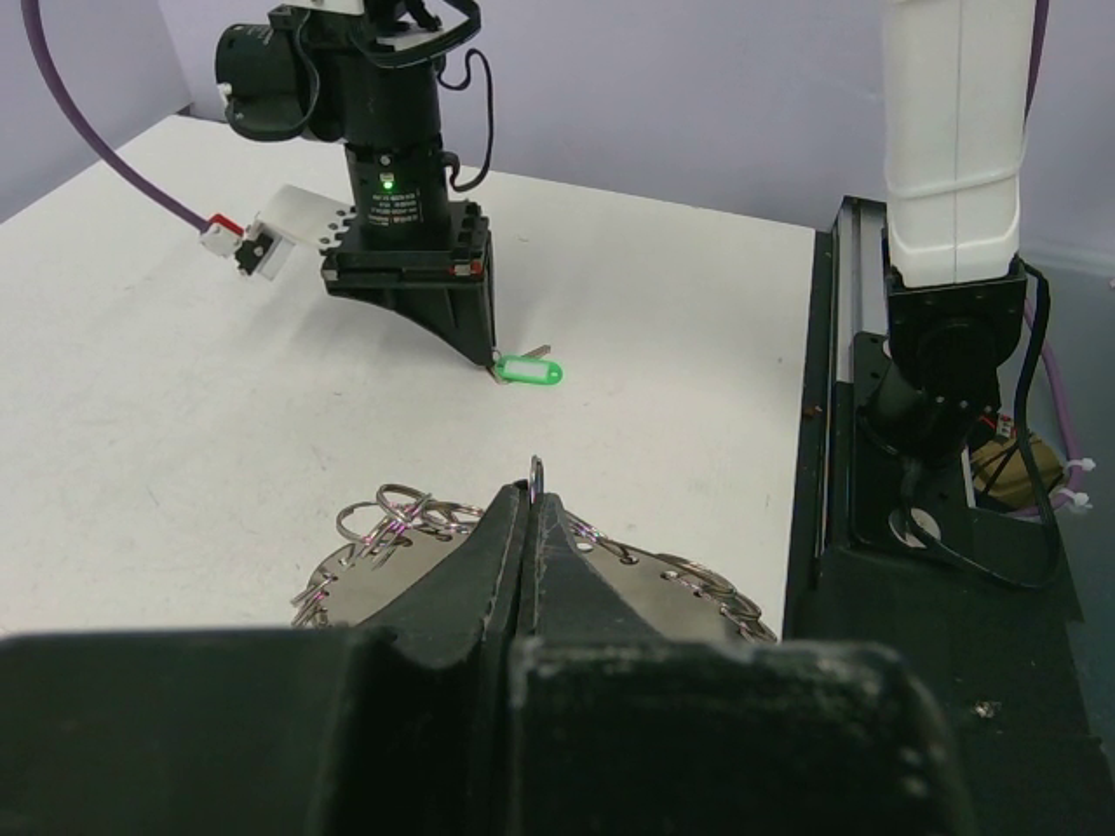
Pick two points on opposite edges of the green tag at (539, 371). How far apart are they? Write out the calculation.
Physical span ≈ 4.7 cm
Edges: (497, 365), (563, 375)
Span in pixels = √((563 - 497)² + (375 - 365)²) = 67 px
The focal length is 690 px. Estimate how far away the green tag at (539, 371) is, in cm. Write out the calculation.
Distance = focal length × physical span / span in pixels = 690 × 4.7 / 67 = 48.4 cm
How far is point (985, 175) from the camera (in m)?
0.308
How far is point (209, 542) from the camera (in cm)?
39.4
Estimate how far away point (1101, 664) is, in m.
0.360
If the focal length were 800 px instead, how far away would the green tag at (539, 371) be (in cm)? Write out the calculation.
Distance = focal length × physical span / span in pixels = 800 × 4.7 / 67 = 56.1 cm
